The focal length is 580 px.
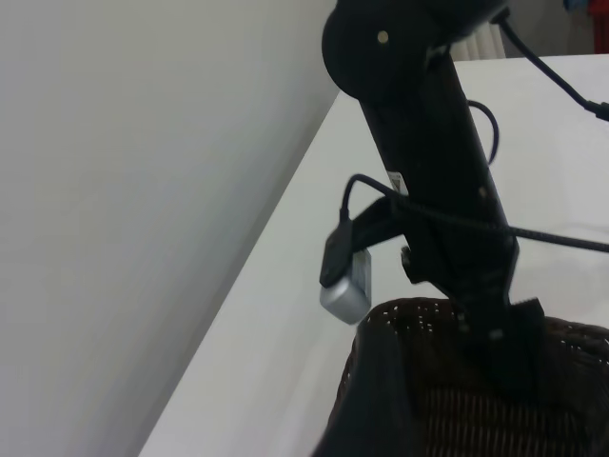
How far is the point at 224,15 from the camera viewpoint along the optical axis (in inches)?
29.57

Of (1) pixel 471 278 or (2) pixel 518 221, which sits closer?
(1) pixel 471 278

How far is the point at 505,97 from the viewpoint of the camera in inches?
30.03

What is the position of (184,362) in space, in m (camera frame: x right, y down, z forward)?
(-0.171, 0.172, 0.790)

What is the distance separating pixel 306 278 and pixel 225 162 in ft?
0.674

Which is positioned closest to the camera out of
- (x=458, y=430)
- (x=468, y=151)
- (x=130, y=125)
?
(x=468, y=151)

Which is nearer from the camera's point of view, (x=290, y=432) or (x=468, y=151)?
(x=468, y=151)

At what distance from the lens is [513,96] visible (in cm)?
75.8

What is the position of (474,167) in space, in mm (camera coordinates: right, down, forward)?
(98, -41, 349)

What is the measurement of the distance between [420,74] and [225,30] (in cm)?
51.0

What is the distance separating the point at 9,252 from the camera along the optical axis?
0.569 metres

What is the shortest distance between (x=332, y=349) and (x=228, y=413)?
0.443 ft

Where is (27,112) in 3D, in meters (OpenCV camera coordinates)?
(-0.270, -0.117, 0.561)

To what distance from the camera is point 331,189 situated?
79.6 centimetres

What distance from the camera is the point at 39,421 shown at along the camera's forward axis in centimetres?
62.7

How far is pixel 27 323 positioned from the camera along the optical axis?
59.7cm

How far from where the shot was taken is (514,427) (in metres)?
0.488

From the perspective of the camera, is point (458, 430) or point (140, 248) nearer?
point (458, 430)

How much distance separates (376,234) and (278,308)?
330 millimetres

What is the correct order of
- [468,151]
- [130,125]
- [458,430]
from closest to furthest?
[468,151]
[458,430]
[130,125]

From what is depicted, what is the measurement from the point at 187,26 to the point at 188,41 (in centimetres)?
1.7

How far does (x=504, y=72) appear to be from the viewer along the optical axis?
793 mm

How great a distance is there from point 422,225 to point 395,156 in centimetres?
4.9
